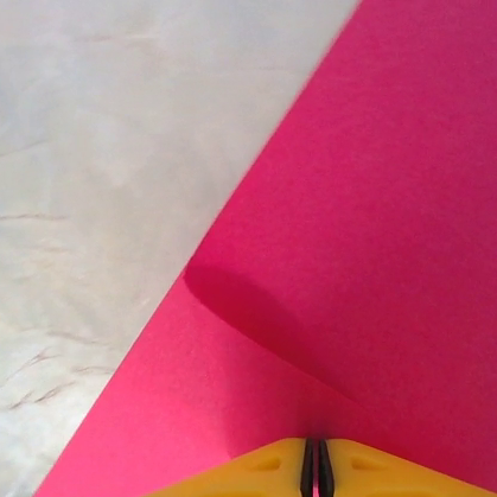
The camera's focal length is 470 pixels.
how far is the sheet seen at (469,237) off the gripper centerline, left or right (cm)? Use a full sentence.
The side-to-side move that centers the gripper on the sheet seen at (469,237) is 2.3 cm to the right.
